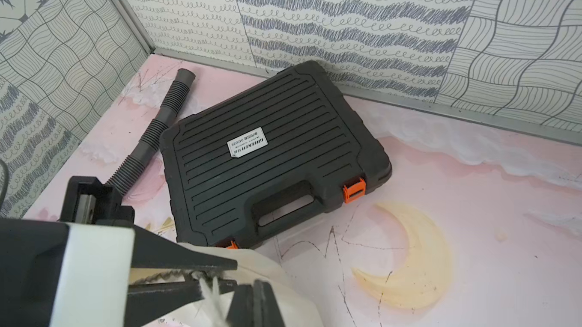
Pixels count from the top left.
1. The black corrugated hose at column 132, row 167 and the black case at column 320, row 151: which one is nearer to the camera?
That's the black case.
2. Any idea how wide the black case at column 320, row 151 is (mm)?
Probably around 359 mm.
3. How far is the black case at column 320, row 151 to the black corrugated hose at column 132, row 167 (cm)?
Approximately 40.1 cm.
